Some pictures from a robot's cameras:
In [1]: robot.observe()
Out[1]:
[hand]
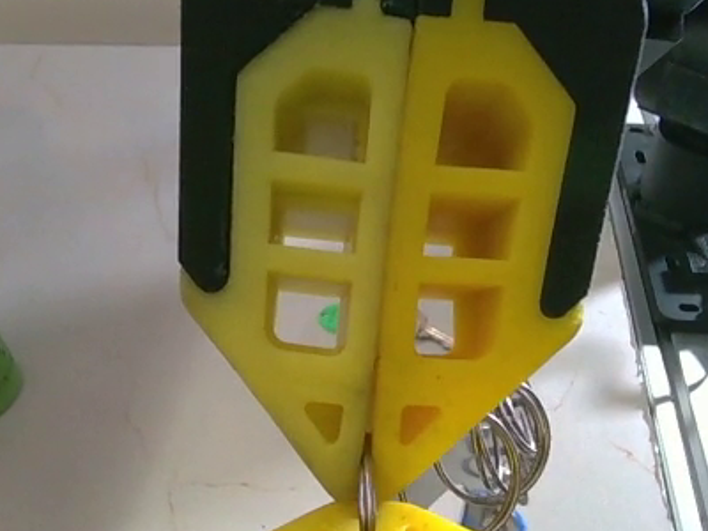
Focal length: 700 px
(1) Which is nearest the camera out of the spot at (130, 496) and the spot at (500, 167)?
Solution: spot at (500, 167)
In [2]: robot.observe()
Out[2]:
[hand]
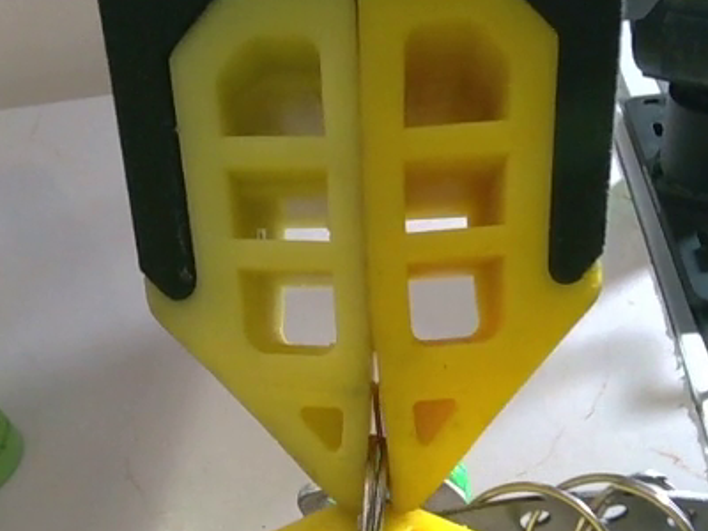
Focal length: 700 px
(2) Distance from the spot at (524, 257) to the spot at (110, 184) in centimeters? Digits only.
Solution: 51.3
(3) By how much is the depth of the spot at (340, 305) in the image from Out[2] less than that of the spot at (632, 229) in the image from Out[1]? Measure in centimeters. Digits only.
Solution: 35.7
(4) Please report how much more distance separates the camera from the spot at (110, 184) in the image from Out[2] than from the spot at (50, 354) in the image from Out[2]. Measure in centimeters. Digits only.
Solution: 13.1
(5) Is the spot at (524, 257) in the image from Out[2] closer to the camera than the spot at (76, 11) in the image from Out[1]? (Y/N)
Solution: Y
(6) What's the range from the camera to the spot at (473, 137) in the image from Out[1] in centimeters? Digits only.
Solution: 9.0
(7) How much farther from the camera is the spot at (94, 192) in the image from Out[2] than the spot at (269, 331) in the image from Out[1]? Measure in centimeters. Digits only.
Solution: 45.2
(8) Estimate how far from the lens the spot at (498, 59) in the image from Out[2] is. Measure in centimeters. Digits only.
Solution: 7.1
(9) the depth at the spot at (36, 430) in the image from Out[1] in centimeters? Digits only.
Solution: 35.1
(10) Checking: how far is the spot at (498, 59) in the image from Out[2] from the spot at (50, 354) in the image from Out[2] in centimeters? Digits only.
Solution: 39.6
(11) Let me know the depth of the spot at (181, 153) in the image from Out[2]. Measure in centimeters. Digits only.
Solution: 7.4
